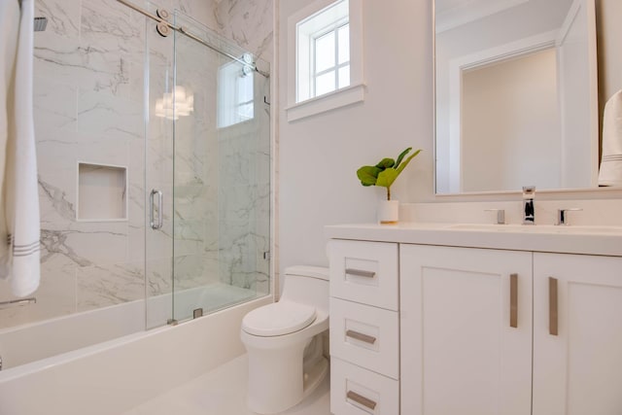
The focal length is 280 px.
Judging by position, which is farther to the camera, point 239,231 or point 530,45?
point 239,231

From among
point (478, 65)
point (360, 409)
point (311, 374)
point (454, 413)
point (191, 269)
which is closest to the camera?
point (454, 413)

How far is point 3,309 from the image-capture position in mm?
1517

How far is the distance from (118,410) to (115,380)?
0.49ft

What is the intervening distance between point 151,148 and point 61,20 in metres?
0.88

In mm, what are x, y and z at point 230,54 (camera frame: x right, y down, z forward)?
(-618, -1176, 2156)

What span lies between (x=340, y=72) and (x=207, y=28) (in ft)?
3.27

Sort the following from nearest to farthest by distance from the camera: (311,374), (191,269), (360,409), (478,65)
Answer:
(360,409)
(478,65)
(311,374)
(191,269)

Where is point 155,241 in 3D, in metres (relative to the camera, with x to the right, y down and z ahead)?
(-1.19, 0.26, 2.14)

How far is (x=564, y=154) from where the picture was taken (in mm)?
1145

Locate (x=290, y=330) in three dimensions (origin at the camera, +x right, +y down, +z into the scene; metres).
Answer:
(-0.10, 0.58, 1.32)

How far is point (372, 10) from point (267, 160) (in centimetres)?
119

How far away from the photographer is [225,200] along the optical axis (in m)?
2.21

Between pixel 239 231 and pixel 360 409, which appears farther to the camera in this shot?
pixel 239 231

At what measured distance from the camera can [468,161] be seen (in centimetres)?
135

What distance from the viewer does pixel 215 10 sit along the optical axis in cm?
262

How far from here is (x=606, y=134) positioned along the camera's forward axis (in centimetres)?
104

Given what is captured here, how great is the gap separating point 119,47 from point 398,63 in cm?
194

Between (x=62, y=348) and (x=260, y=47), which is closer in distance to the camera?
(x=62, y=348)

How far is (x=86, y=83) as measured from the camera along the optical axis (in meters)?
1.84

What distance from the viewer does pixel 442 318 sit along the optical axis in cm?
92

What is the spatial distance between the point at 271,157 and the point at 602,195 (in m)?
1.82

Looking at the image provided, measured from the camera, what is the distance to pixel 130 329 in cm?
194
